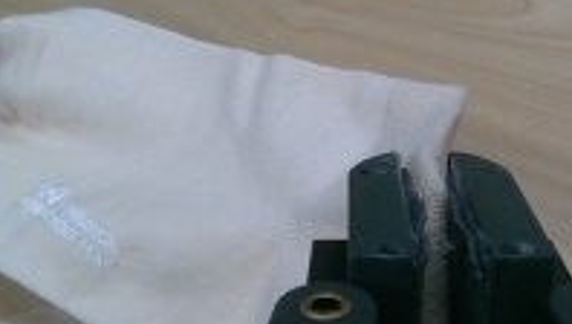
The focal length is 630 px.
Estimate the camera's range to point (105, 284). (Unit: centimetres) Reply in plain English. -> The z-distance from the camera to point (105, 284) is 13.1 centimetres.
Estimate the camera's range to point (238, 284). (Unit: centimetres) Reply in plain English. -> The z-distance from the camera to point (238, 284) is 11.6 centimetres.
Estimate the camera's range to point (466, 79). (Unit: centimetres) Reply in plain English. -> The z-distance from the camera to point (466, 79) is 22.6 centimetres.
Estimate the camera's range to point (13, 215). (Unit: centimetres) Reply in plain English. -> The z-distance from the camera to point (13, 215) is 16.9 centimetres.
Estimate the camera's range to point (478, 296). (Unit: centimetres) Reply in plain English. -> The z-distance from the camera to point (478, 296) is 7.5 centimetres.
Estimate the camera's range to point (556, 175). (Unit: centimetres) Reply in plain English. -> The z-distance from the camera to point (556, 175) is 18.9 centimetres.
